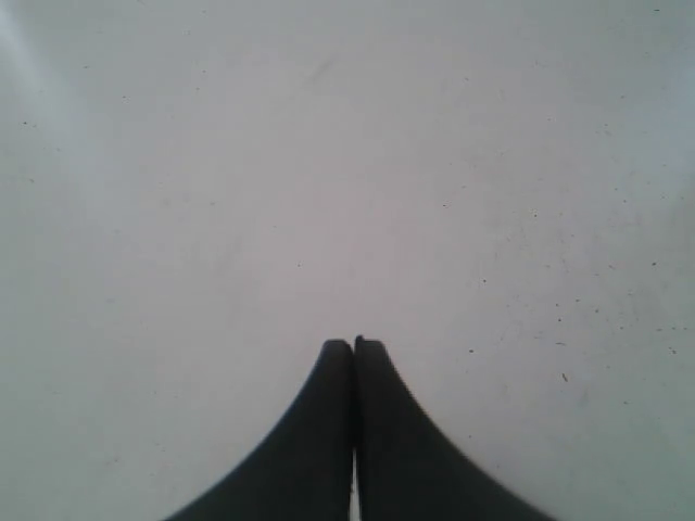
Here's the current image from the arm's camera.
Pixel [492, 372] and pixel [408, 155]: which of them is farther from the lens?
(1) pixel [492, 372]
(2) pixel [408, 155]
2
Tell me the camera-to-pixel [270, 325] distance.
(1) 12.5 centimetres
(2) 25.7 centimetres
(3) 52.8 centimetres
2
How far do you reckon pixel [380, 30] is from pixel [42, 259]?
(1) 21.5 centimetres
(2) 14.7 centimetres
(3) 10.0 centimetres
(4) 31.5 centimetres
4
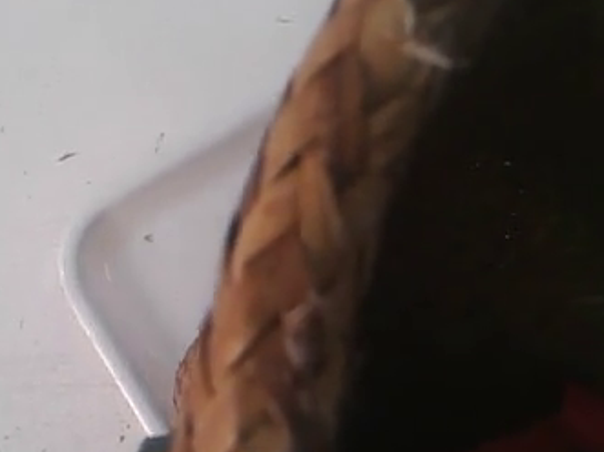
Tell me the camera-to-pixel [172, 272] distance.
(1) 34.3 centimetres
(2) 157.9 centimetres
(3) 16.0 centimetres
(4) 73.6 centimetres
1
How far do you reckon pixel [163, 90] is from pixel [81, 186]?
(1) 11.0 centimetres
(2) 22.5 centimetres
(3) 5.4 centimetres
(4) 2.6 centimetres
3
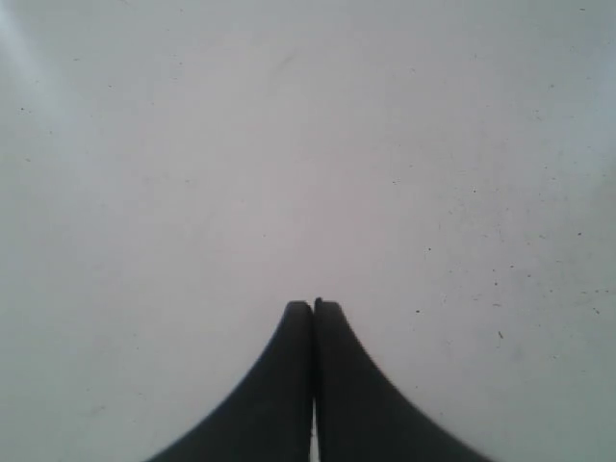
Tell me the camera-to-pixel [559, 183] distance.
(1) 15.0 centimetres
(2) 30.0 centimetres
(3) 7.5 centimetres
2
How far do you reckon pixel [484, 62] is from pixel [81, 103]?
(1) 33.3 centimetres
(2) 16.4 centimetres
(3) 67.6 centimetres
1
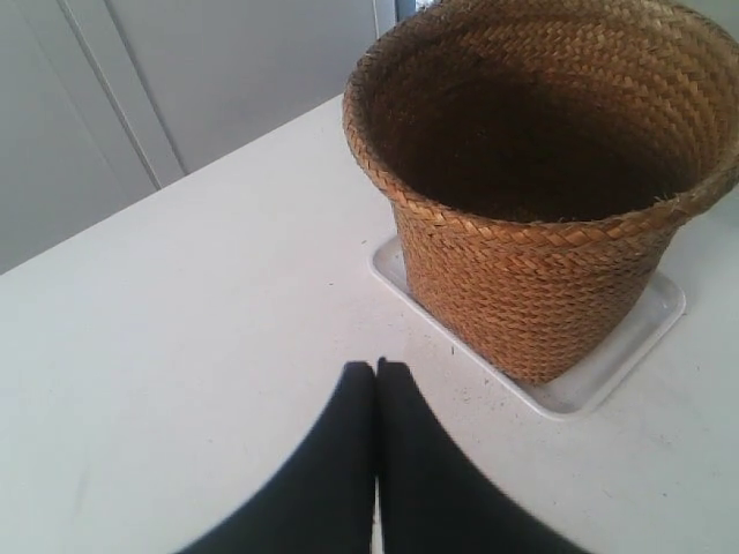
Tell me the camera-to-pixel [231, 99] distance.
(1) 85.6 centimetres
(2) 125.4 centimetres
1
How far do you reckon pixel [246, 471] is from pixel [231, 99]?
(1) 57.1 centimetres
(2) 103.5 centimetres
1
